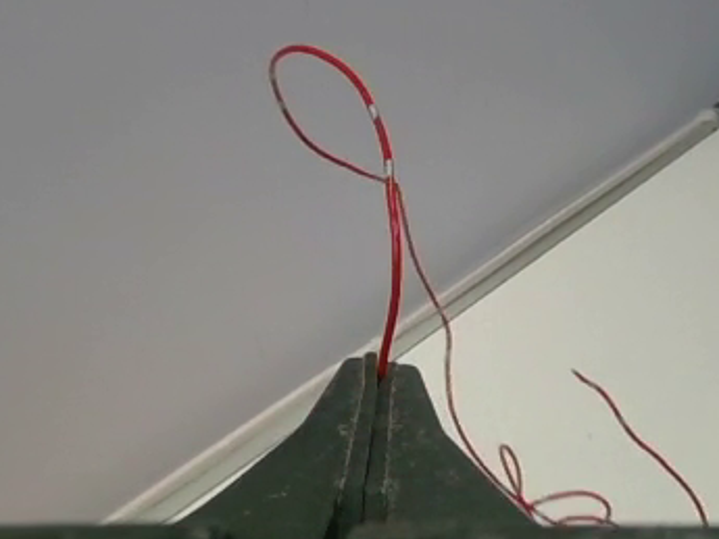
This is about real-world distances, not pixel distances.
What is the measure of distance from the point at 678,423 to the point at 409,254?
0.950 ft

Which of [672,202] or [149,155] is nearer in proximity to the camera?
[149,155]

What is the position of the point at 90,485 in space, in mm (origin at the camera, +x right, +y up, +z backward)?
(-217, -176, -673)

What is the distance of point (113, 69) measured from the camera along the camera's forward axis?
55.0 centimetres

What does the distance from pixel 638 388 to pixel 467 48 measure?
1.078ft

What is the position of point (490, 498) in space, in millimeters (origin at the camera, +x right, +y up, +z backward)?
(14, -24, -83)

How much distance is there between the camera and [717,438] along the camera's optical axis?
1.984 feet

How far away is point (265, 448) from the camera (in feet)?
2.36

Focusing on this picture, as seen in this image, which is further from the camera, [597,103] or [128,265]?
[597,103]

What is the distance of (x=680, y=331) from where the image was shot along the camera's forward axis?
701 mm

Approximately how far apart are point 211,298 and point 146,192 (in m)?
0.11

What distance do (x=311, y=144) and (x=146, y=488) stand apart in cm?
32.5

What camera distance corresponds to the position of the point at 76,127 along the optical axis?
1.807 ft

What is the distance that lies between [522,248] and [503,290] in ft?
0.23

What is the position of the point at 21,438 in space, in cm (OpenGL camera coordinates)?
(-25.0, -12.6, -62.0)

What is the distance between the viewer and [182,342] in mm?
670

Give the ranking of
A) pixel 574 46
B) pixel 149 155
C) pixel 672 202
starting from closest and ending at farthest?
pixel 149 155 < pixel 574 46 < pixel 672 202

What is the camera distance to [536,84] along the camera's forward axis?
0.79 metres

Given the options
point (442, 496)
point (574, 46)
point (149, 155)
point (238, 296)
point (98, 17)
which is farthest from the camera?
point (574, 46)

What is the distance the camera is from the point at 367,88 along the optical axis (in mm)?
672

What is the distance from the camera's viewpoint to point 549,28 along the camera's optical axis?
0.77 metres
